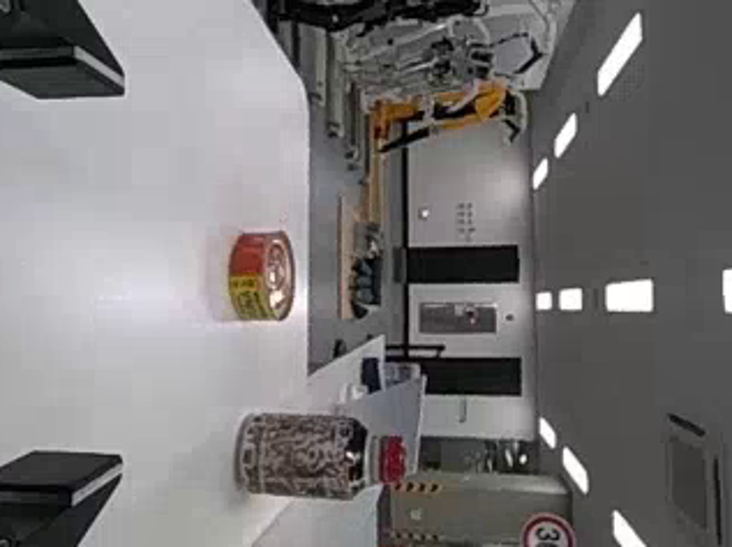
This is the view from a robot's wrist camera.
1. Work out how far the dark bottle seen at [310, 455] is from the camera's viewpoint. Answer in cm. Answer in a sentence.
The dark bottle seen at [310, 455] is at a depth of 39.9 centimeters.
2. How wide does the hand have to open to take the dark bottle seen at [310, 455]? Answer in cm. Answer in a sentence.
The physical width of the dark bottle seen at [310, 455] comes out to 6.3 centimeters.
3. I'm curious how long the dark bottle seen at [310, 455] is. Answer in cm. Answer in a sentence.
The longest side of the dark bottle seen at [310, 455] is approximately 13.7 centimeters.
